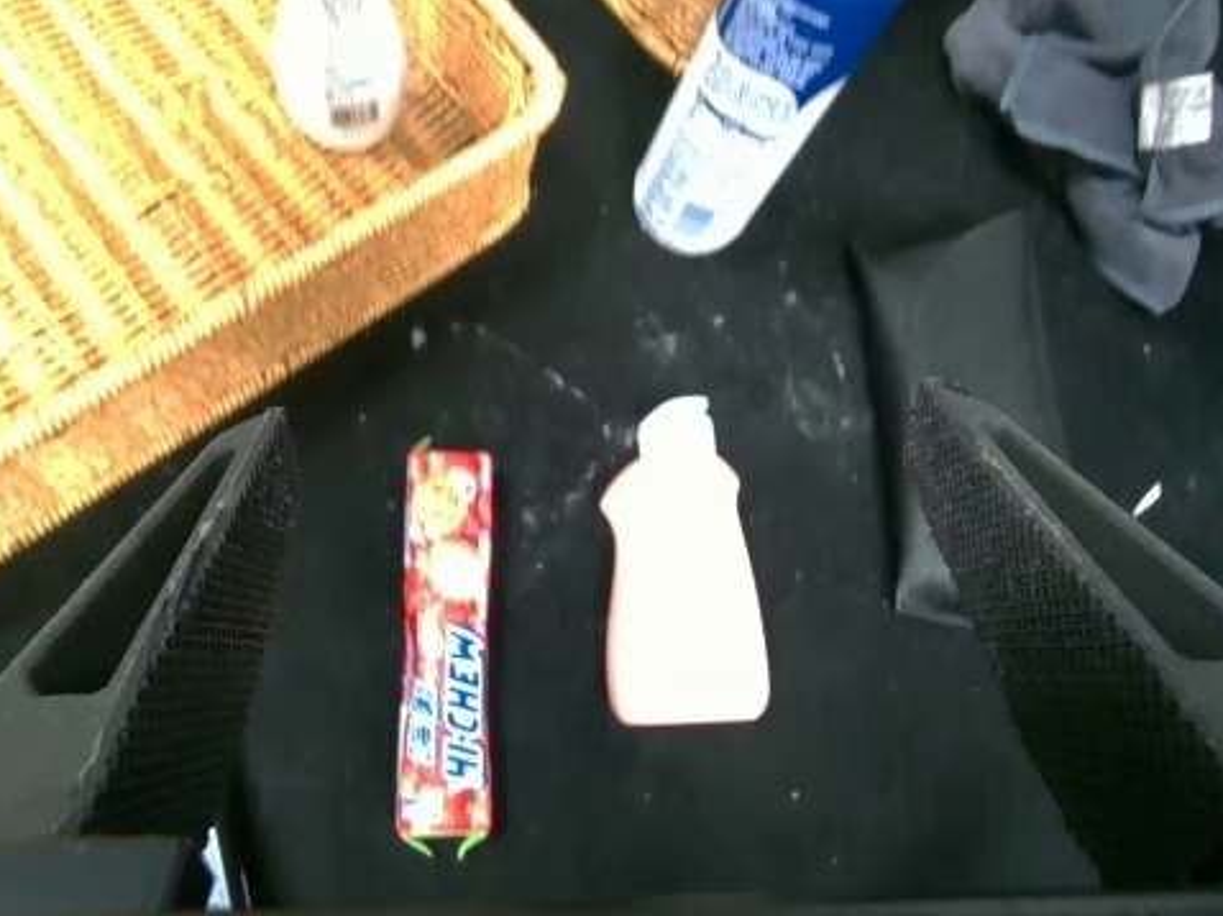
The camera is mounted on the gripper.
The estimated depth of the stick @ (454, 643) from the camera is 27.3 centimetres.
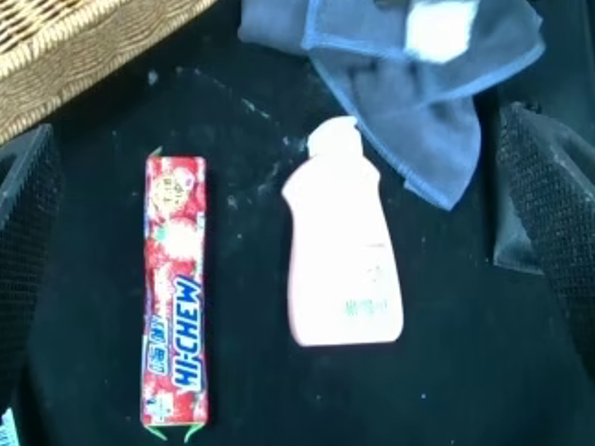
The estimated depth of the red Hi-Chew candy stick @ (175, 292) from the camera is 27.9 centimetres.
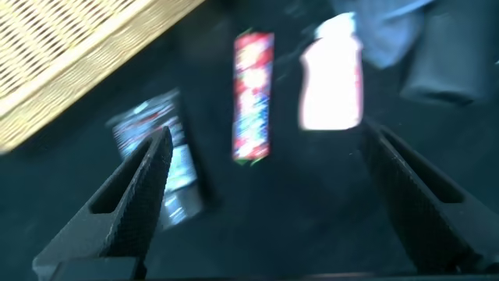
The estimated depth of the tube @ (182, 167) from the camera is 24.8 centimetres.
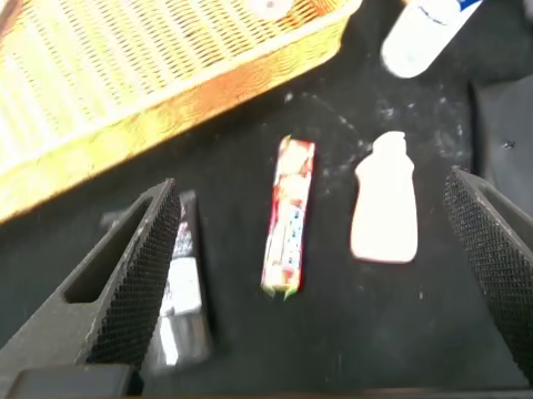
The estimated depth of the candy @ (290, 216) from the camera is 29.7 centimetres.
